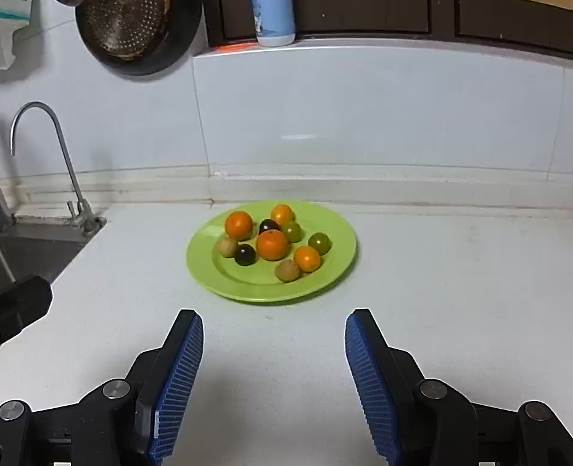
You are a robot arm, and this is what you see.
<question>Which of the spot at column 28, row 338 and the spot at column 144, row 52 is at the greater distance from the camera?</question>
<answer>the spot at column 144, row 52</answer>
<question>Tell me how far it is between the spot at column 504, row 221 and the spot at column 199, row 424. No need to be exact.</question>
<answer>503 mm</answer>
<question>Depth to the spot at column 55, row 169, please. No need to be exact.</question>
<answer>655 mm</answer>
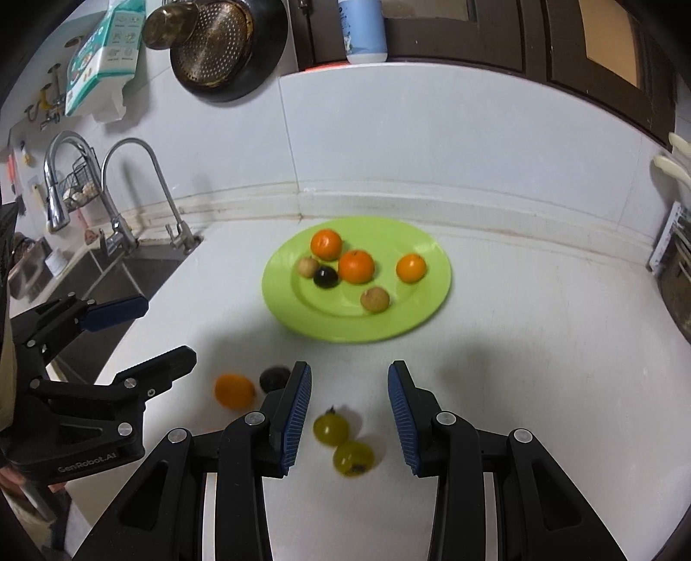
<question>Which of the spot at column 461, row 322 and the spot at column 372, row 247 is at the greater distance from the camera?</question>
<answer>the spot at column 372, row 247</answer>
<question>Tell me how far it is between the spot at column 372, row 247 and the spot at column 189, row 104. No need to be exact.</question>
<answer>422 mm</answer>
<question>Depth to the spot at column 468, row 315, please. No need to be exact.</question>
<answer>258 mm</answer>
